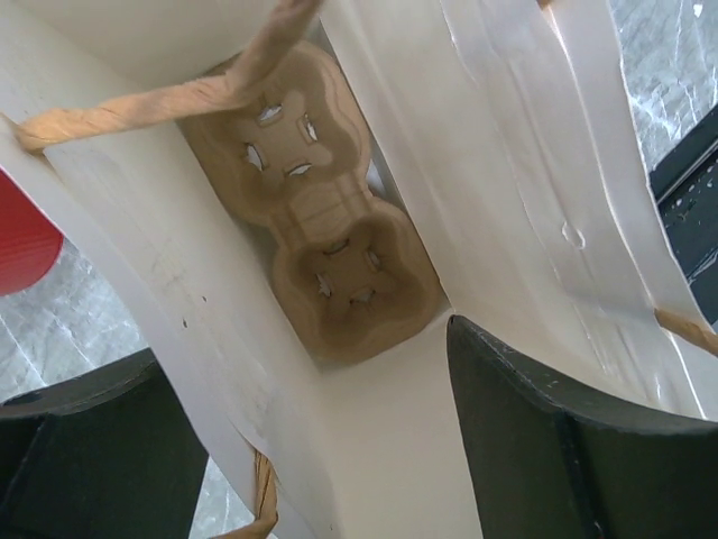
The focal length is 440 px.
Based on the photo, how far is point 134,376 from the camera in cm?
8.9

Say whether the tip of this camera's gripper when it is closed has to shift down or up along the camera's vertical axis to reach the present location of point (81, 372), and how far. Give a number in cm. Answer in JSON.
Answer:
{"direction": "down", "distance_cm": 6.0}

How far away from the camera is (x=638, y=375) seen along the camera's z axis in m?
0.12

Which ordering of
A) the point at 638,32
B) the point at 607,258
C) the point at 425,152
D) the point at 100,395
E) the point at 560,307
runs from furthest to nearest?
the point at 638,32
the point at 425,152
the point at 560,307
the point at 607,258
the point at 100,395

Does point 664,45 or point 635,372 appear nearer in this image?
point 635,372

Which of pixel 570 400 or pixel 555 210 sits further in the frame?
pixel 555 210

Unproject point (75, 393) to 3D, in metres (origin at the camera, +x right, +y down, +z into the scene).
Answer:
(-0.051, 0.022, 0.079)

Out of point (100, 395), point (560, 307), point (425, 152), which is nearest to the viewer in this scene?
point (100, 395)

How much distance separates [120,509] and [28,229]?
266mm

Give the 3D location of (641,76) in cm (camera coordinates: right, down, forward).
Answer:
(23.3, -16.1, 35.7)

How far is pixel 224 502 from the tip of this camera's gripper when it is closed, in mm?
307

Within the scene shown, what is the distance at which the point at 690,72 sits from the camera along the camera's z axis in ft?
1.19

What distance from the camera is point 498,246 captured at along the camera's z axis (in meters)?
0.16

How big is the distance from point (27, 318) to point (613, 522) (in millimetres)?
386

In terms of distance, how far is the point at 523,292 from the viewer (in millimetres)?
158

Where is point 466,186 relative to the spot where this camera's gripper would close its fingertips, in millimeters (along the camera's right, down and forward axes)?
(46, -49, 14)

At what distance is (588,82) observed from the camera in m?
0.09

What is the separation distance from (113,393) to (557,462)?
7.8 centimetres

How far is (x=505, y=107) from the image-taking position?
0.12 metres

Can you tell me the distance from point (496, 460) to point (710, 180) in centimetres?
41.7

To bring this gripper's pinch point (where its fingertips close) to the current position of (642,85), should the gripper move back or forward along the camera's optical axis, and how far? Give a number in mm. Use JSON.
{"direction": "forward", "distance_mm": 210}

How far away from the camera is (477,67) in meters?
0.12

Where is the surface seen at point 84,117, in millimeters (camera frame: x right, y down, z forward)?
(-48, -27, 77)

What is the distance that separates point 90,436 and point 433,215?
0.18m

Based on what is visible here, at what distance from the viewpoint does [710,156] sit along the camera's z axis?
38.2cm

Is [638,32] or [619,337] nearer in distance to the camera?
[619,337]

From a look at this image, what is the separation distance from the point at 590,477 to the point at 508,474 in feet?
0.11
